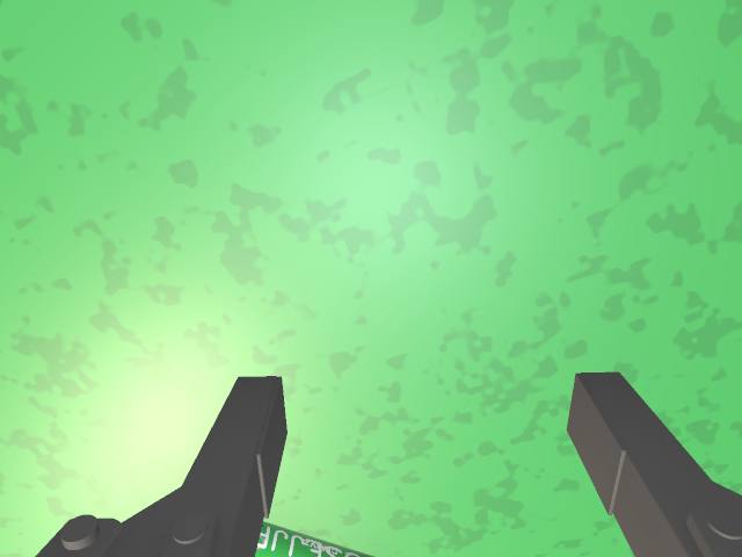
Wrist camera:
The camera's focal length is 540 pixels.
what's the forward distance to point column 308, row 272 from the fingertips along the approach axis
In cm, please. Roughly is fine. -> 2 centimeters in the pointing direction.
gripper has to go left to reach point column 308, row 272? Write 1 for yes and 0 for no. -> 1
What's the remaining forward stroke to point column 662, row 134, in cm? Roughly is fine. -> 2 centimeters along the approach axis.
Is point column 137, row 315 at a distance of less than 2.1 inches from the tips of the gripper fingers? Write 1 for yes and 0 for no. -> 0
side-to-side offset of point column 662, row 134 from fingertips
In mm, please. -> 47 millimeters to the right or so.
